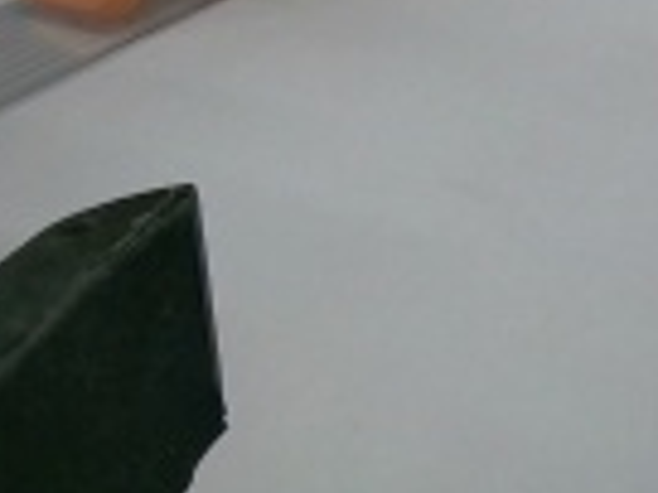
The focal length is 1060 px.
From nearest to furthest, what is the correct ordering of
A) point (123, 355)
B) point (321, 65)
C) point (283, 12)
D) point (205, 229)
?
point (123, 355) → point (205, 229) → point (321, 65) → point (283, 12)

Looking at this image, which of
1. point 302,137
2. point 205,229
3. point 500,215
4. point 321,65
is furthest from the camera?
point 321,65

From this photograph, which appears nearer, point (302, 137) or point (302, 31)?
point (302, 137)

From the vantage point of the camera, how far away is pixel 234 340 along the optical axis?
26.8 centimetres

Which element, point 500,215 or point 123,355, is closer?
point 123,355

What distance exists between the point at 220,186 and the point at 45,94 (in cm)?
11.2

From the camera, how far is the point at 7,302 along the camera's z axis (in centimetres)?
8.0

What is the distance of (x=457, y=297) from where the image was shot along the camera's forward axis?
0.855 feet

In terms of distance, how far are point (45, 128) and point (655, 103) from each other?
0.676 feet

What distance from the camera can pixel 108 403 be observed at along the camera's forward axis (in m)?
0.08

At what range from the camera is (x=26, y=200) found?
348 millimetres

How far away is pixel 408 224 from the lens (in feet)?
0.95

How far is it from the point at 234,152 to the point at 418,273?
3.80 inches

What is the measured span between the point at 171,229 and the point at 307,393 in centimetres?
15.9

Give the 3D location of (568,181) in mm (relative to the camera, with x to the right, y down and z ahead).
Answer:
(66, -18, 289)

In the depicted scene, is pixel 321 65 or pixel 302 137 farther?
pixel 321 65

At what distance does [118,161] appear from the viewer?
357mm

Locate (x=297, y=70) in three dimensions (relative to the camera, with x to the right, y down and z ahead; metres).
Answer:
(-0.010, -0.063, 0.387)

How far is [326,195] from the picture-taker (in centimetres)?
31.1

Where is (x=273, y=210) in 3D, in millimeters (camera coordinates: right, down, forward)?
(-14, -11, 312)

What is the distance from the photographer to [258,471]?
0.757ft

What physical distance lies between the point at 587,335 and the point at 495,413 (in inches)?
1.17
